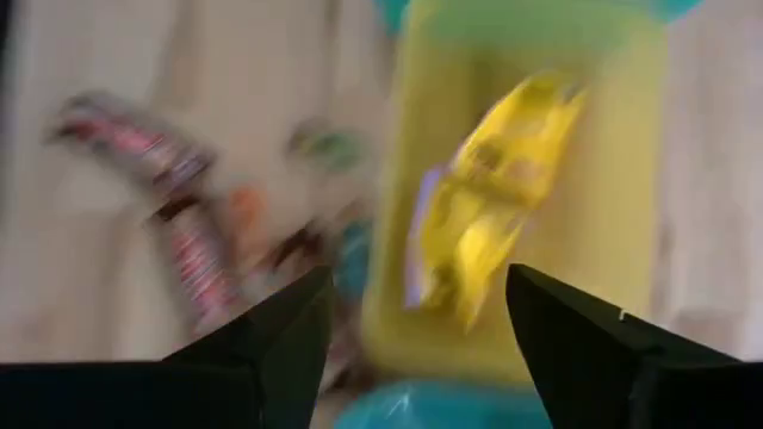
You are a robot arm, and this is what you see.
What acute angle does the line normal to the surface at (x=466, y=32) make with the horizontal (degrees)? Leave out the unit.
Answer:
17
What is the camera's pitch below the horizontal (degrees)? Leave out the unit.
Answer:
84
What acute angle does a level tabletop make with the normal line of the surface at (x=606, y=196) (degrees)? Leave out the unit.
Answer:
82
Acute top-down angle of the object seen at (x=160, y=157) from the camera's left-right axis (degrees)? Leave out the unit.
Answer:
28
